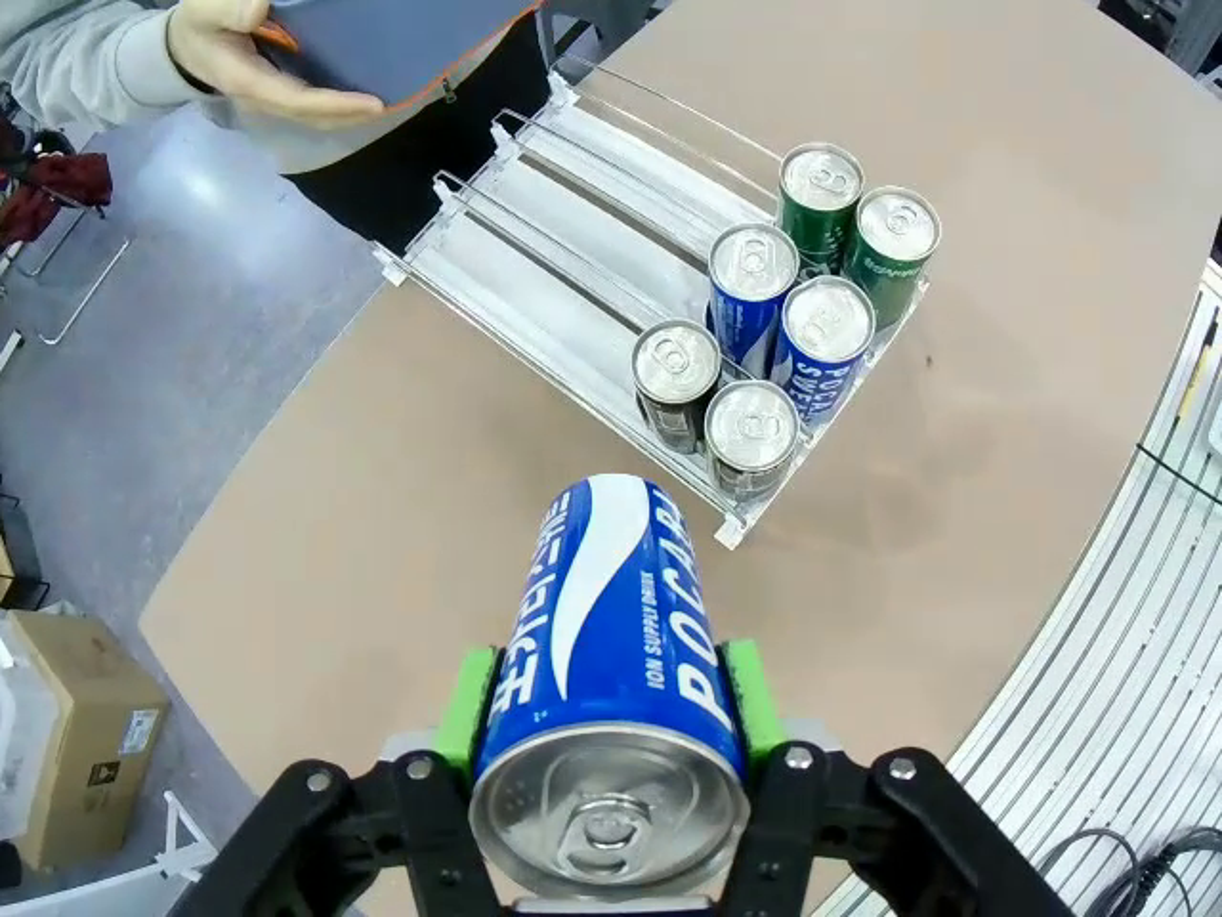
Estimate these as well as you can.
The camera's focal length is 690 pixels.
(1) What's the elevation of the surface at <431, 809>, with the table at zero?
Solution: 391 millimeters
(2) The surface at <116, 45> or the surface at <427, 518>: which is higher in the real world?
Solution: the surface at <116, 45>
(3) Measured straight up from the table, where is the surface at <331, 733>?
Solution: 0 millimeters
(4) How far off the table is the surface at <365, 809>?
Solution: 390 millimeters
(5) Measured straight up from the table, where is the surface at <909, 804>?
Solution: 384 millimeters
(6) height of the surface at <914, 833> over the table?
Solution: 386 millimeters
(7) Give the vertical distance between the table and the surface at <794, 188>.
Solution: 142 millimeters
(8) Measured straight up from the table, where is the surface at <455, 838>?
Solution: 396 millimeters
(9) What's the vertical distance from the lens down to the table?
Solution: 489 millimeters
